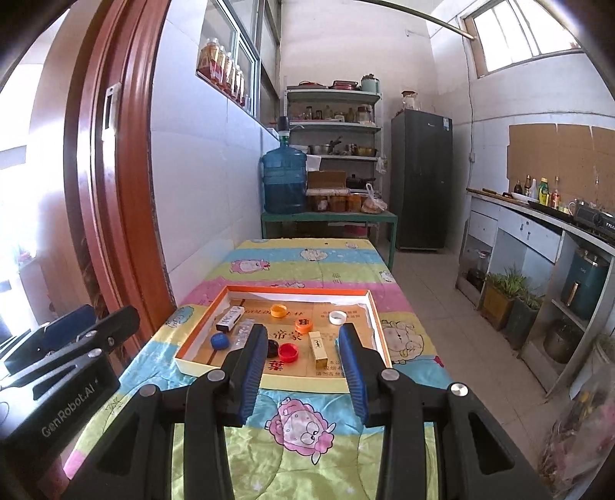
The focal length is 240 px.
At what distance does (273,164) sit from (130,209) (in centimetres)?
108.9

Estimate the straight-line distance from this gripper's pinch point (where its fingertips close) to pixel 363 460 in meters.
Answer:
0.19

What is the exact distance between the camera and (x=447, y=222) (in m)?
2.25

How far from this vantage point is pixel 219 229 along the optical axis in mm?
728

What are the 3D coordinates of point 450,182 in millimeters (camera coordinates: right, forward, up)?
(1522, 2005, 906)

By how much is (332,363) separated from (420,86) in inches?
126.84

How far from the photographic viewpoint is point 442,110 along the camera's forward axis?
6.589 ft

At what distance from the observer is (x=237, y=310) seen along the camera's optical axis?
427 millimetres

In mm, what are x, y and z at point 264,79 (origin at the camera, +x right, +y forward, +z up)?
(-337, 1469, 1580)

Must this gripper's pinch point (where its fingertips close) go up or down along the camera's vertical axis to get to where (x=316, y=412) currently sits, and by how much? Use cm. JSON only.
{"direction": "down", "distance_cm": 13.8}

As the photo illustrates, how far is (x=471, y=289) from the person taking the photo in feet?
4.48

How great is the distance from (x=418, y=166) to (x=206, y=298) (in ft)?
7.43

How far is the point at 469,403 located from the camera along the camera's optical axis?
0.180 ft

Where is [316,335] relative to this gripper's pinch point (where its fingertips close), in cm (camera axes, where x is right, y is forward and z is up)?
(1.6, 22.9, -6.6)

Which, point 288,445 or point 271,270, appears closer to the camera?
point 288,445

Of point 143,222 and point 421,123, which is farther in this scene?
point 421,123

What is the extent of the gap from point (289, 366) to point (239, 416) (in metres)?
0.28

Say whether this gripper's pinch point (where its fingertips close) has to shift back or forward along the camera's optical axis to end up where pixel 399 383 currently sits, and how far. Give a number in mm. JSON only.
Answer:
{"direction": "back", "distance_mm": 58}

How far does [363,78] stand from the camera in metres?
1.82

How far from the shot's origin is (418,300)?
1452 mm

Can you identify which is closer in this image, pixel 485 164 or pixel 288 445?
pixel 288 445

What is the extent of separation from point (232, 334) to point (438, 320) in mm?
1277

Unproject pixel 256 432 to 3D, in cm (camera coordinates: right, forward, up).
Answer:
(-5.5, 22.0, -18.8)

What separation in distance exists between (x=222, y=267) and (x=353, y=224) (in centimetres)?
179.6

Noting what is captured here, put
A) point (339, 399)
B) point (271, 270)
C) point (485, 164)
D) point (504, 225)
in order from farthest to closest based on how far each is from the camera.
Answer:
1. point (485, 164)
2. point (504, 225)
3. point (271, 270)
4. point (339, 399)

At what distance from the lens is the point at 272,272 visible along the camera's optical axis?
2.063 ft

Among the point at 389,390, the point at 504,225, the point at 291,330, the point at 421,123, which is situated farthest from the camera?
the point at 421,123
